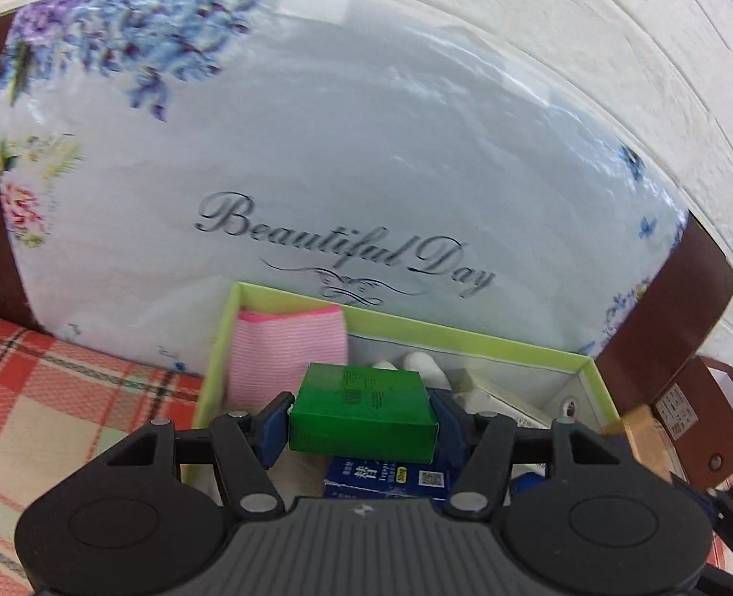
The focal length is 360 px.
What's the depth to pixel x=316, y=98? Answer: 13.8 centimeters.
Quick one: depth of pixel x=232, y=383? Answer: 17.9 centimeters.
Pixel x=277, y=323 — depth? Answer: 18.9 centimeters.
From pixel x=316, y=98, how far is pixel x=178, y=376? Answer: 20.7 centimeters.
Looking at this photo, what's the depth of pixel x=516, y=217? Answer: 18.2 centimeters.
I need to know which of pixel x=69, y=286 and pixel x=178, y=376 is farther from the camera. Answer: Pixel x=178, y=376.
